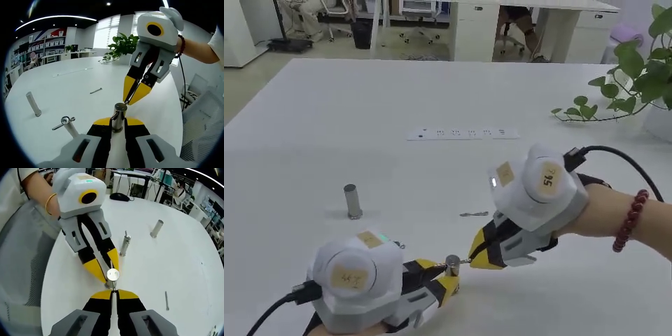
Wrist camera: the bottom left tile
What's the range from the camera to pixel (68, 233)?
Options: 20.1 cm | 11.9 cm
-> 11.9 cm
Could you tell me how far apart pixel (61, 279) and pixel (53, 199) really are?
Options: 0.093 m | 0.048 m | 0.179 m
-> 0.179 m
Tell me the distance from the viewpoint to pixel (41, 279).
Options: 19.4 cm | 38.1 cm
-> 19.4 cm
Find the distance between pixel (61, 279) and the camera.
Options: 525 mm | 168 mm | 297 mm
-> 168 mm
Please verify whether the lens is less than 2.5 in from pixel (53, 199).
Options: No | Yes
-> No
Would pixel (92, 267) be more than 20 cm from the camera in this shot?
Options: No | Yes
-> No
